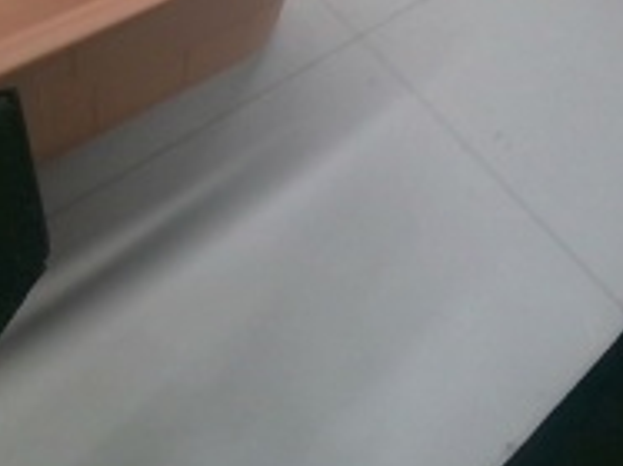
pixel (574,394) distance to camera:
17.1cm
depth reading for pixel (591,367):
17.5cm
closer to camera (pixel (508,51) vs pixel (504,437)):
pixel (504,437)
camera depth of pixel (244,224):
17.6cm
